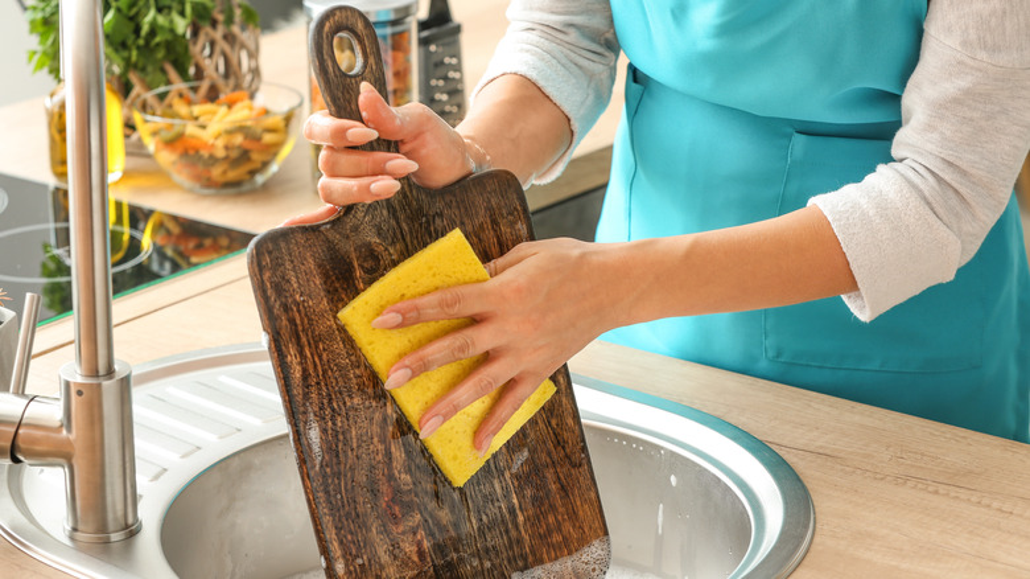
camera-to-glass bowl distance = 1.89 m
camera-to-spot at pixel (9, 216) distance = 1.87 m
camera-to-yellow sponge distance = 1.27 m
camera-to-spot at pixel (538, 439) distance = 1.35 m
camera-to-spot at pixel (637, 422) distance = 1.41 m
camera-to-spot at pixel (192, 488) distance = 1.34 m
